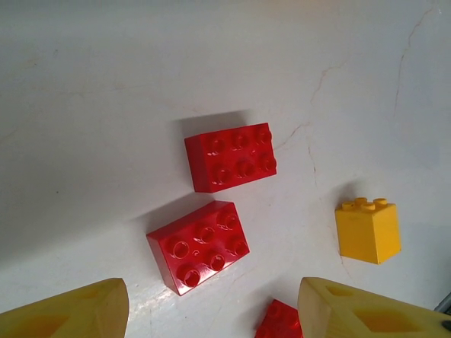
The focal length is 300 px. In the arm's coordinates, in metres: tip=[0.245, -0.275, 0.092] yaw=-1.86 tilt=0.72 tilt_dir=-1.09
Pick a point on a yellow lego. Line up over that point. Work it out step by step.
Yellow lego: at (367, 228)
Going straight down, the gripper lands at: (136, 253)
Offset right in the picture ≈ 0.163 m
Offset up in the picture ≈ 0.003 m
Picture right, in the arm's axes = (cos(yaw), sin(yaw)) = (cos(-1.86), sin(-1.86)) = (-0.285, -0.958)
Picture up, in the arm's axes = (-sin(yaw), cos(yaw)) = (0.958, -0.285)
Move = offset right × picture right + offset up × picture up = 0.163 × (-0.285, -0.958) + 0.003 × (0.958, -0.285) = (-0.044, -0.157) m
Target = tip + move = (0.245, -0.275) + (-0.044, -0.157) = (0.201, -0.432) m
Length of the move = √((-0.044)² + (-0.157)²) = 0.163 m
Already lined up (within 0.02 m)? 0.163 ≥ 0.02, so no
